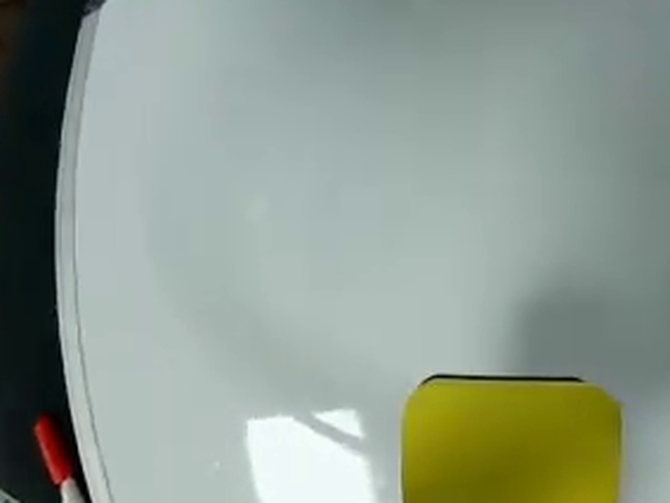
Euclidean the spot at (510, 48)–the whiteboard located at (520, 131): 4 cm
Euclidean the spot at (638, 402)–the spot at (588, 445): 11 cm
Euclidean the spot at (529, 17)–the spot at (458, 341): 16 cm
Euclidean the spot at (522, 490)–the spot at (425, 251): 13 cm
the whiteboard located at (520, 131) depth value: 20 cm
